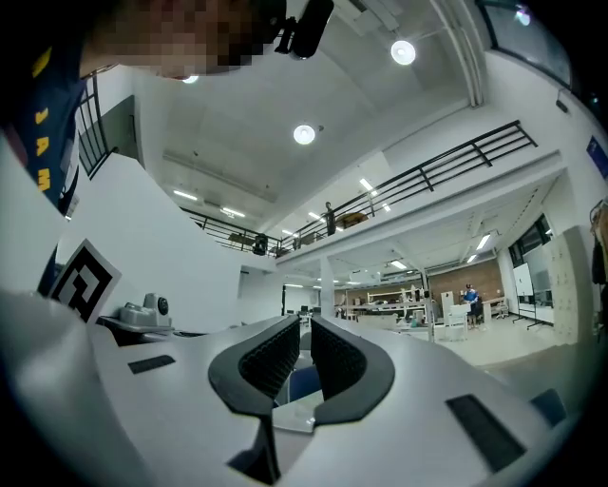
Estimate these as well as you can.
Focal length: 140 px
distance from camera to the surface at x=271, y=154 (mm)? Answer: ~4546 mm
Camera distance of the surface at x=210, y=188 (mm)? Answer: ~5643 mm
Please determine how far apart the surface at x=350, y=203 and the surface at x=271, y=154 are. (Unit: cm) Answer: ~339.6 cm
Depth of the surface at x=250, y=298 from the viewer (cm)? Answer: ~510.1 cm
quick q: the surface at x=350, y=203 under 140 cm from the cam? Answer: no
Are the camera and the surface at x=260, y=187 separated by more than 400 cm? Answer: yes
